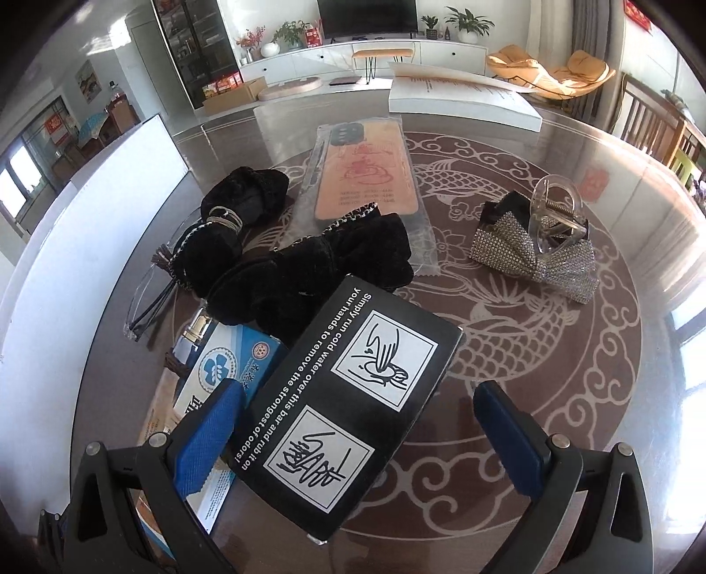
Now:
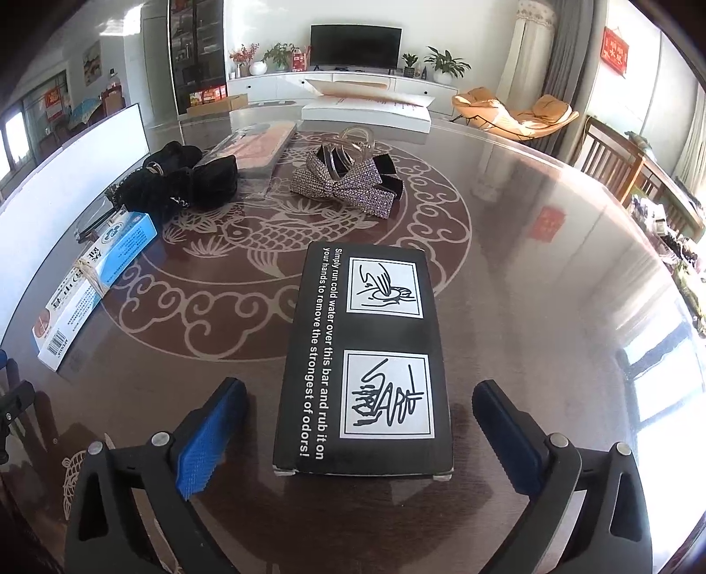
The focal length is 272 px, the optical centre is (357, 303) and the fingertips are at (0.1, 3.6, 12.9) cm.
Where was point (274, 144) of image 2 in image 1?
[399, 165]
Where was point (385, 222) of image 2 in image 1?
[586, 310]
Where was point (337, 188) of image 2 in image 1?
[551, 274]
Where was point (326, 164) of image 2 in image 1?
[531, 235]
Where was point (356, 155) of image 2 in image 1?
[568, 225]
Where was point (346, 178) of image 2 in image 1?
[560, 259]
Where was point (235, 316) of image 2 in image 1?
[482, 482]
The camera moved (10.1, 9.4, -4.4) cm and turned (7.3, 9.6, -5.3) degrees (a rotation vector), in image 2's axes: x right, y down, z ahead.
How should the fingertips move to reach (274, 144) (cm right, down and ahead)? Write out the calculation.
Same point in image 1: (399, 165)
Lens distortion: too large to triangulate
Estimated depth ≈ 25.5 cm
Right of the camera ≈ -9.2 cm
Down from the camera ≈ -17.6 cm
Offset = (right, down, depth) − fingertips = (-9.2, -17.6, 25.5) − (0.1, 3.6, 12.9) = (-9.3, -21.2, 12.6) cm
Between the fingers? no
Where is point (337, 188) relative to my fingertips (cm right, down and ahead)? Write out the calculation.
Same point in image 1: (551, 274)
Lens distortion: too large to triangulate
Estimated depth ≈ 18.8 cm
Right of the camera ≈ -1.4 cm
Down from the camera ≈ -8.4 cm
Offset = (right, down, depth) − fingertips = (-1.4, -8.4, 18.8) − (0.1, 3.6, 12.9) = (-1.5, -12.0, 5.9) cm
Between the fingers? no
